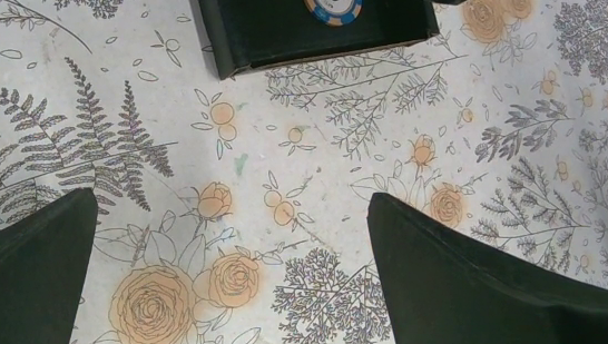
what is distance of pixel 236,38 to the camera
It's about 22 cm away.

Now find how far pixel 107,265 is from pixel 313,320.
Straight line: 11 cm.

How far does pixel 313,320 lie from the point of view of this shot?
I'd estimate 26 cm.

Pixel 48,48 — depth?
Looks like 20 cm.

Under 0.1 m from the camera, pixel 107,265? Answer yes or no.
no

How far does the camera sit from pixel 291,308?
Around 25 cm.

